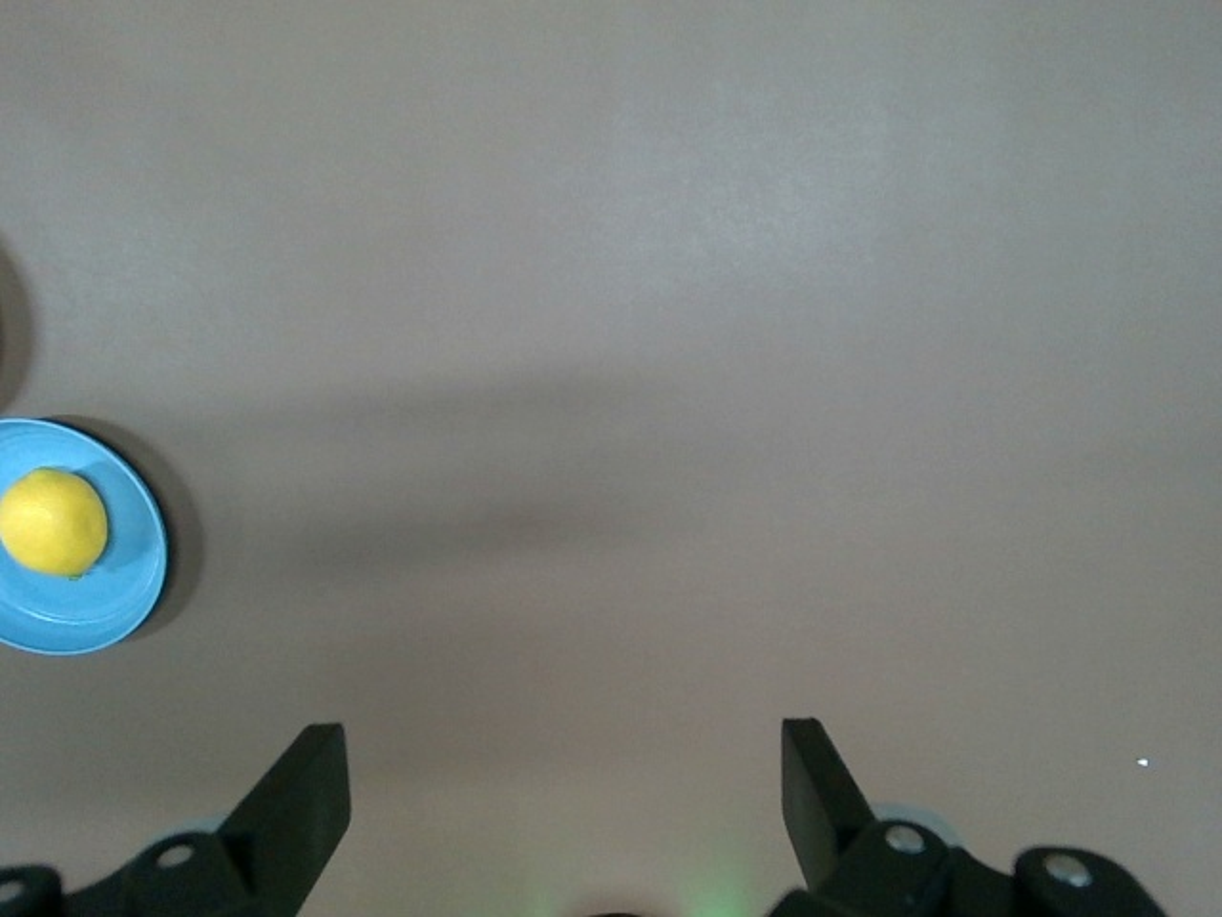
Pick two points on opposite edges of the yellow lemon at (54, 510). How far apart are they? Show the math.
True span ≈ 8.2 cm
Edge pixels: (54, 469), (54, 575)
Apparent span = 575 − 469 = 106 px
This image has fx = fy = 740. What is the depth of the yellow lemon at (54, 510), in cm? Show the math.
Distance from the camera = focal length × true span ÷ apparent span = 740 × 8.2 ÷ 106 = 57.2 cm
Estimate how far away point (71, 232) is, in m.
0.548
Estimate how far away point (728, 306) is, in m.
0.551
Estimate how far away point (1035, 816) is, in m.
0.645
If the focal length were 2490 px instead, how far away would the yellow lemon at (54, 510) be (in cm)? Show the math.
Distance from the camera = focal length × true span ÷ apparent span = 2490 × 8.2 ÷ 106 = 192.6 cm
